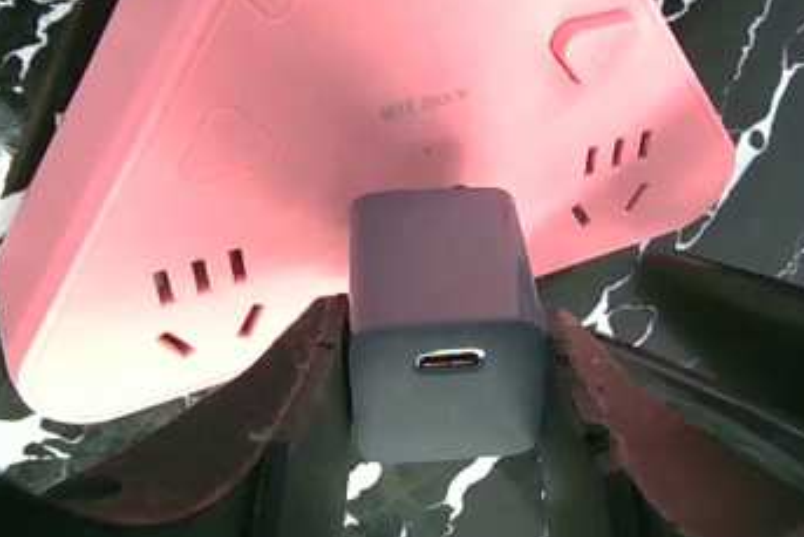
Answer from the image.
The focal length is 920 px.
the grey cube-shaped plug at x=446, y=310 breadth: 2.7 centimetres.
